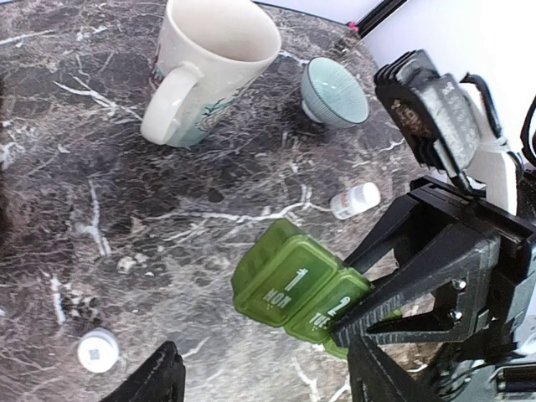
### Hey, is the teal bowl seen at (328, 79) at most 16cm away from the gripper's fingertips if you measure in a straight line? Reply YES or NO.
NO

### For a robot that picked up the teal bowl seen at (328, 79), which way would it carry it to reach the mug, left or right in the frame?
left

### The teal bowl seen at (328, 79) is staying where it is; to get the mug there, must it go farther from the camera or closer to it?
farther

